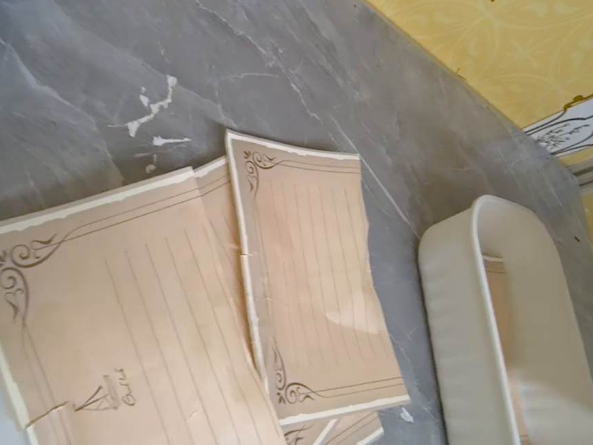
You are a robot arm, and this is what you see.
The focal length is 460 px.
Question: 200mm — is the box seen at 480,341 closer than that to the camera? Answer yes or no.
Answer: no

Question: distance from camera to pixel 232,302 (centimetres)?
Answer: about 26.6cm

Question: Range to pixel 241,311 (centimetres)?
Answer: about 27.6cm

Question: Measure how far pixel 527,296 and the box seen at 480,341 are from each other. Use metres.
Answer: about 0.165m

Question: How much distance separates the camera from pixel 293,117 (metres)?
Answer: about 0.391m

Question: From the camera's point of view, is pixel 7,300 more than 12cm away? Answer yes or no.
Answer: yes

